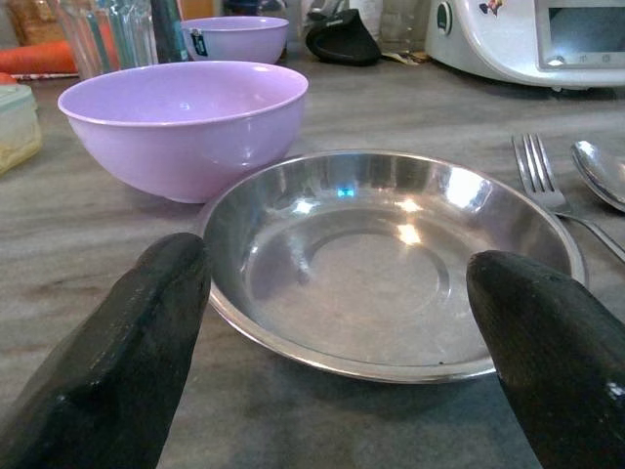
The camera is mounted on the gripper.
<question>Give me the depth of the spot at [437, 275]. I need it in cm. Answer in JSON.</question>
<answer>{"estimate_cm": 19}</answer>
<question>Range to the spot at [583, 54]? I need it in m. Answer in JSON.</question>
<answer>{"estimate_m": 0.42}</answer>
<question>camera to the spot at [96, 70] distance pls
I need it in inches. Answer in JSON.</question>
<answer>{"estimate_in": 15}</answer>
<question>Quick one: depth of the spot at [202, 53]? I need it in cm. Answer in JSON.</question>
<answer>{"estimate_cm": 47}</answer>
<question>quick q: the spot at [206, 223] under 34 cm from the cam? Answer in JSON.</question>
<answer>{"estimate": true}</answer>
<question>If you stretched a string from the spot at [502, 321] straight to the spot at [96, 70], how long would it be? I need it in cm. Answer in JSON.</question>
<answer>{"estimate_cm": 43}</answer>
